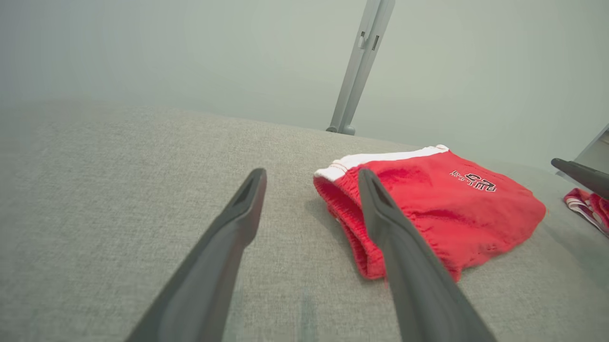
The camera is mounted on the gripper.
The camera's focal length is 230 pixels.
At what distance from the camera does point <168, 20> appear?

~0.519 meters

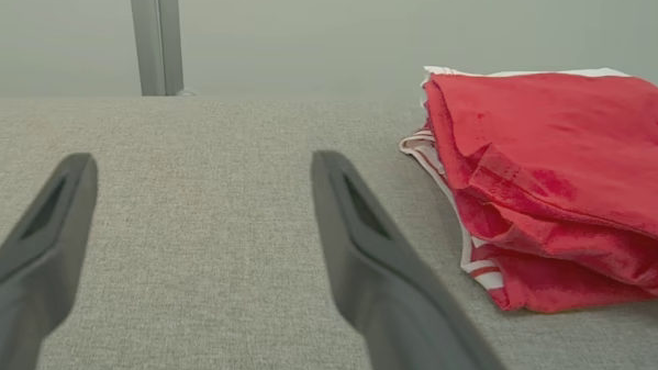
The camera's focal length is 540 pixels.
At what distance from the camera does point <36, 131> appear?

~0.424 meters

